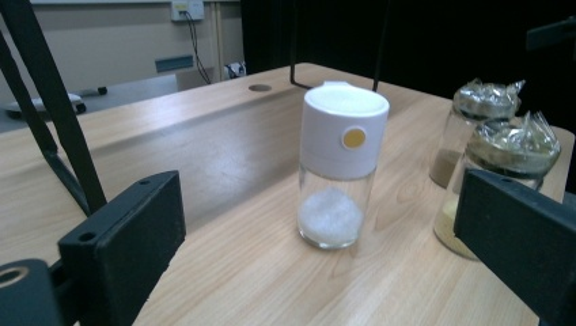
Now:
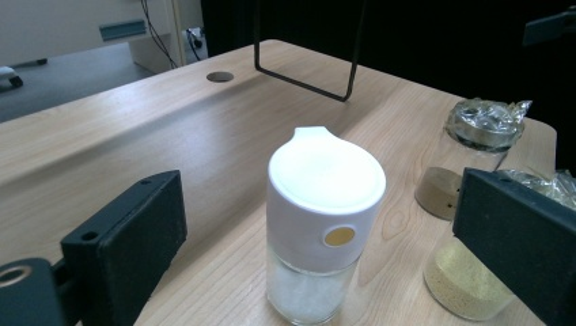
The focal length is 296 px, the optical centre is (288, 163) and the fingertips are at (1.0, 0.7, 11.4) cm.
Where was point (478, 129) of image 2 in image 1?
[478, 103]
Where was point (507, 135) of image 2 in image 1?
[503, 106]
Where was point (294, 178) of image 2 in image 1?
[321, 98]
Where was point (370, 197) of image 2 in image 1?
[377, 109]
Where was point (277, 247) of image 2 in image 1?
[307, 158]
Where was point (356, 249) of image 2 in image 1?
[369, 158]
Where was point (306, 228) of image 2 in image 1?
[329, 132]
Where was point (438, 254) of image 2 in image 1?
[444, 205]
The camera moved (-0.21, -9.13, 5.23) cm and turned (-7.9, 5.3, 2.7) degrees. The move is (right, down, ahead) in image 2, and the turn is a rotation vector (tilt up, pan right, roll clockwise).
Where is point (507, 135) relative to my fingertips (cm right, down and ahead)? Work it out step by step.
Same point in image 1: (503, 106)
Lens distortion: small
With the camera's turn undone = (503, 106) rotated by (7.9, -5.3, -2.7) degrees = (467, 58)
Disparity in y = 58 - 135 = -77 px
Pixels from centre = 58 - 163 = -105 px
Depth = (focal length * move down - pixels from centre * move ahead) / disparity = (296 * (-9.13) - (-105) * 5.23) / (-77) = (-2702.48 - (-549.15)) / (-77) = -2153.33 / (-77) = 28.0 cm
Right of the camera ≈ 21.0 cm
Down from the camera ≈ -2.7 cm
Offset = (right, down, depth) - fingertips = (21.0, -2.7, 28.0) - (1.0, 0.7, 11.4) = (20.0, -3.4, 16.6) cm
Would closing now pinch that exact spot? no
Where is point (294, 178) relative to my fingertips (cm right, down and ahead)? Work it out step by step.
Same point in image 1: (321, 98)
Lens distortion: small
With the camera's turn undone = (321, 98) rotated by (7.9, -5.3, -2.7) degrees = (290, 53)
Disparity in y = 53 - 178 = -125 px
Pixels from centre = 53 - 163 = -110 px
Depth = (focal length * move down - pixels from centre * move ahead) / disparity = (296 * (-9.13) - (-110) * 5.23) / (-125) = (-2702.48 - (-575.3)) / (-125) = -2127.18 / (-125) = 17.0 cm
Right of the camera = (x - centre x) * depth / focal length = (294 - 288) * 17.0 / 296 = 0.3 cm
Down from the camera = (y - centre y) * depth / focal length = (178 - 163) * 17.0 / 296 = 0.9 cm
Offset = (right, down, depth) - fingertips = (0.3, 0.9, 17.0) - (1.0, 0.7, 11.4) = (-0.7, 0.2, 5.6) cm
Would closing now pinch that exact spot? no
